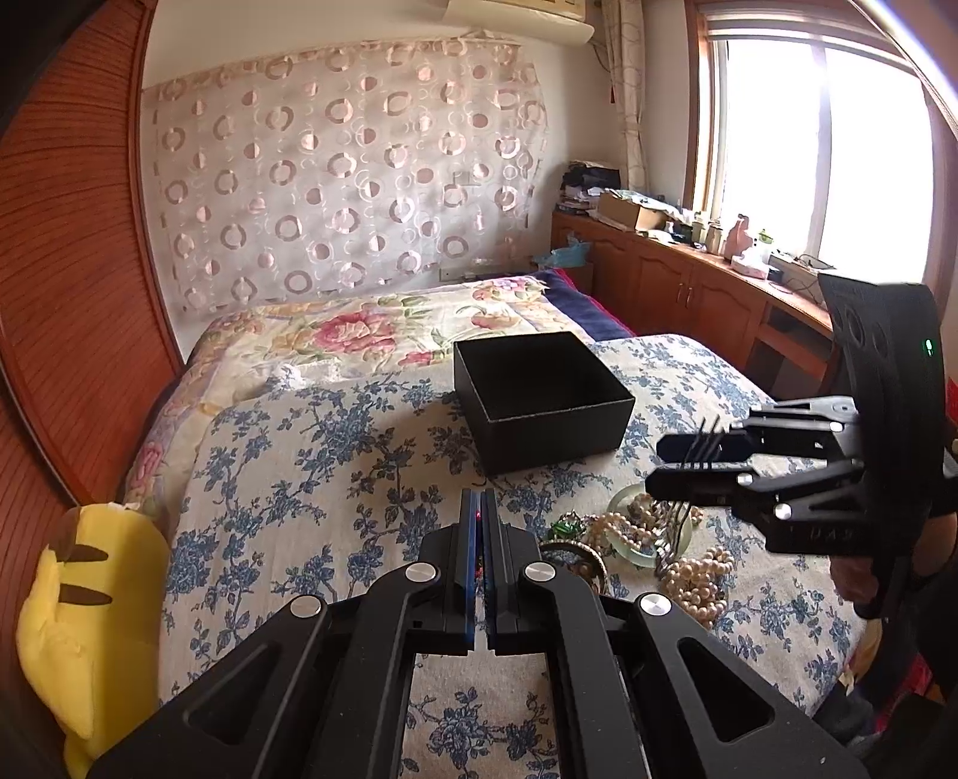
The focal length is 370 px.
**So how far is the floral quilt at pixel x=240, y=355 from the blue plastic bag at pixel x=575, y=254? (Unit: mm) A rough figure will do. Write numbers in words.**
One thousand six hundred ninety-nine millimetres.

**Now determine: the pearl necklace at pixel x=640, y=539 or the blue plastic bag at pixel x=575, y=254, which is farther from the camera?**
The blue plastic bag.

